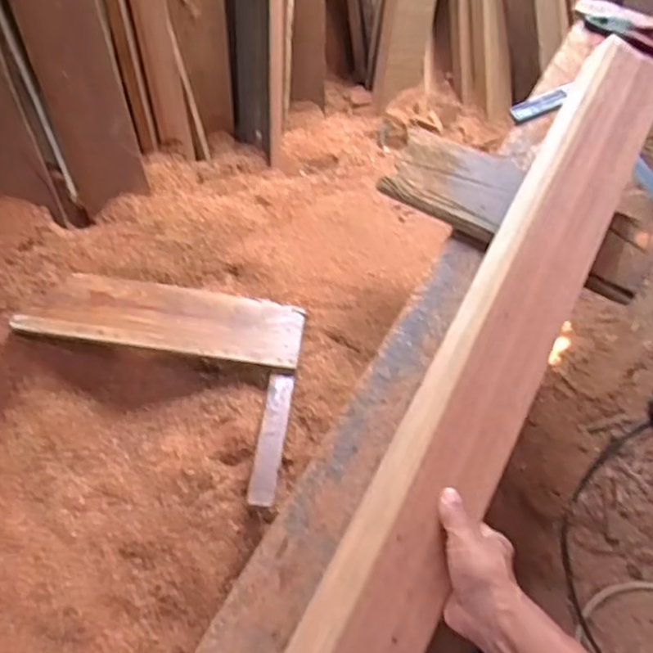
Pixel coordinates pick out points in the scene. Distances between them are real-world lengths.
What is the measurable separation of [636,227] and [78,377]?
0.81 meters

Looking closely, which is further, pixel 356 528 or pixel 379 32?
pixel 379 32

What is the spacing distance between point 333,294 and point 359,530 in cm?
46.2

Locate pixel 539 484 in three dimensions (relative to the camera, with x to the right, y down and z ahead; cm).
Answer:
(45.1, 33.4, 135.0)

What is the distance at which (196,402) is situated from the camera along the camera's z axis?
2.912 feet

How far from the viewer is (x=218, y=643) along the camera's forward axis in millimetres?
705

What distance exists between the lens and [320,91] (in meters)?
1.30

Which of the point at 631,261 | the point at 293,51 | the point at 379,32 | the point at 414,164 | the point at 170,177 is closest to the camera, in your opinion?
the point at 631,261

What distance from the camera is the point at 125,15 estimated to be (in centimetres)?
95.7

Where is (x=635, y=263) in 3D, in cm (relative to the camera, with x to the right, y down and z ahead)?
(41.5, -8.4, 85.6)

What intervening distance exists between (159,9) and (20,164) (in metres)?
0.33

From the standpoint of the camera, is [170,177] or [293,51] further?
[293,51]

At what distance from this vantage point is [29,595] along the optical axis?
78.2 cm

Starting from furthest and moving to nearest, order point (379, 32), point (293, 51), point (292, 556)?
point (379, 32) > point (293, 51) > point (292, 556)

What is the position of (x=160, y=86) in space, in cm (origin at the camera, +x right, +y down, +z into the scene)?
(-27.4, -39.7, 105.3)

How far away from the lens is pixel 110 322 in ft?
2.96

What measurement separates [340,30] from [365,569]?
120.1cm

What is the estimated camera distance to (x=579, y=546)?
4.225ft

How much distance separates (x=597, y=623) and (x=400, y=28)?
127.5 cm

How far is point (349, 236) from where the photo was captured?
1.17 metres

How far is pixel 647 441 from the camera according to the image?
1.35 metres

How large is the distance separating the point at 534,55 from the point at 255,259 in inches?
35.85

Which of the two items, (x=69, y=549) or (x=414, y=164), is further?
(x=414, y=164)
